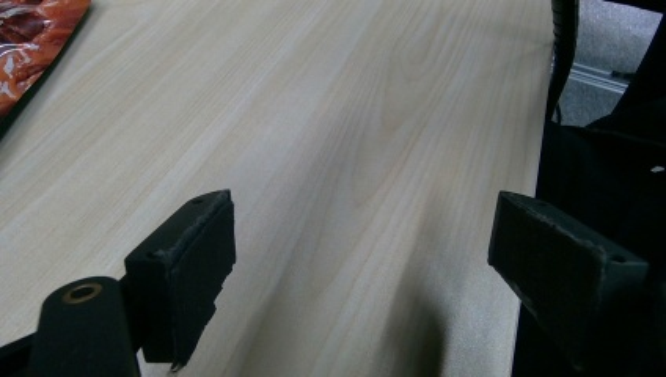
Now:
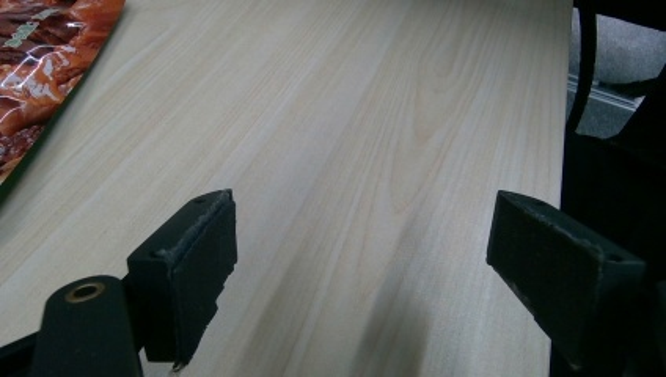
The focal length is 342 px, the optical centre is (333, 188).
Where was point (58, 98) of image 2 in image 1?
[16, 95]
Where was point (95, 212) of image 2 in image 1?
[45, 210]
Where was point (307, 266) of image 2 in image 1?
[258, 262]
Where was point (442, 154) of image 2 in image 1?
[410, 145]
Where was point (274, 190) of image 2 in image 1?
[230, 185]
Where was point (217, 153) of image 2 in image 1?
[175, 148]
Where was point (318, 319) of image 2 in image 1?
[265, 318]
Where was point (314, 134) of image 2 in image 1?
[277, 126]
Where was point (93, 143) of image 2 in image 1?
[50, 140]
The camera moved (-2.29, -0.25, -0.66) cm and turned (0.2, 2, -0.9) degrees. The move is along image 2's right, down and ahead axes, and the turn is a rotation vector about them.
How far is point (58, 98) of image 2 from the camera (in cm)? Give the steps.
Same point in image 1: (16, 95)
Lens distortion: small
Corrected for the turn = (16, 95) rotated by (-0.2, -2, 0.9) degrees = (-5, 88)
Disparity in x = -5 - 58 = -63 px
Pixels from centre = -5 - 333 = -338 px
Depth = (focal length * move right - pixels from centre * move ahead) / disparity = (342 * (-2.29) - (-338) * (-0.66)) / (-63) = (-783.18 - 223.08) / (-63) = -1006.26 / (-63) = 16.0 cm
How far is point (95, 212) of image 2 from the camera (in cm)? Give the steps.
Same point in image 1: (45, 210)
Lens distortion: small
Corrected for the turn = (45, 210) rotated by (-0.2, -2, 0.9) degrees = (24, 207)
Disparity in x = 24 - 95 = -71 px
Pixels from centre = 24 - 333 = -309 px
Depth = (focal length * move right - pixels from centre * move ahead) / disparity = (342 * (-2.29) - (-309) * (-0.66)) / (-71) = (-783.18 - 203.94) / (-71) = -987.12 / (-71) = 13.9 cm
